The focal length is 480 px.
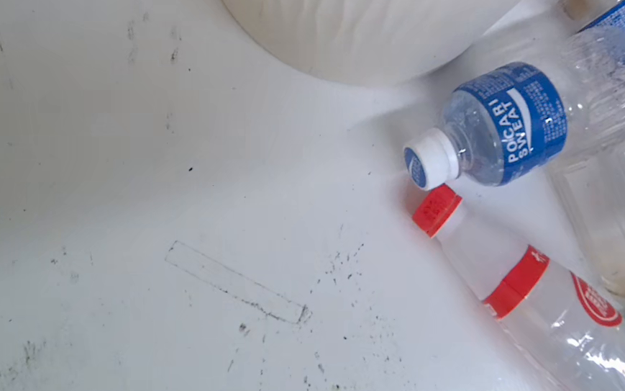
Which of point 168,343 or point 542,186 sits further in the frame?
point 542,186

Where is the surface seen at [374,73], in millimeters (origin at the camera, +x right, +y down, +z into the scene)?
(39, -71, 289)

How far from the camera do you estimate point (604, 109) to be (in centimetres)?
27.4

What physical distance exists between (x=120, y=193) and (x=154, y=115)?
47 millimetres

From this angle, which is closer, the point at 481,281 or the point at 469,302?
the point at 481,281

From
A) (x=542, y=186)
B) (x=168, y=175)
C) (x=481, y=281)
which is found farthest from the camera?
(x=542, y=186)

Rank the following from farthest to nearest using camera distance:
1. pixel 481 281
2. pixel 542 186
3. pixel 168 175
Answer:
1. pixel 542 186
2. pixel 168 175
3. pixel 481 281

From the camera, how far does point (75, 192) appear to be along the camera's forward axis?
28.7cm

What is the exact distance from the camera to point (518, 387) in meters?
0.297

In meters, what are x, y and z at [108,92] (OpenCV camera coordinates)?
(-0.120, -0.059, 0.297)

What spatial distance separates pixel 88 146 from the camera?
291 millimetres

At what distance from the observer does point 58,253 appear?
0.922ft

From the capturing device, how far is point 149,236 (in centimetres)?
28.7

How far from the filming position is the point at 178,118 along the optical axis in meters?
0.299

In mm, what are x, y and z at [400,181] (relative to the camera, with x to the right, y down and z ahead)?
(58, -10, 308)

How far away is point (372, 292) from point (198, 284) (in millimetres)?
102

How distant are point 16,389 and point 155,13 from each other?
208 mm

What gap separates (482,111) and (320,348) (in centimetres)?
15.7

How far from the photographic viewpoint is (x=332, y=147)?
0.306 m

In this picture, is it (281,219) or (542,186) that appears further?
(542,186)

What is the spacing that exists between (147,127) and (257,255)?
9.7cm

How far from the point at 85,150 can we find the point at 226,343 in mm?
131

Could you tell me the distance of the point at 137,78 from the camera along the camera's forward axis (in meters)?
0.299
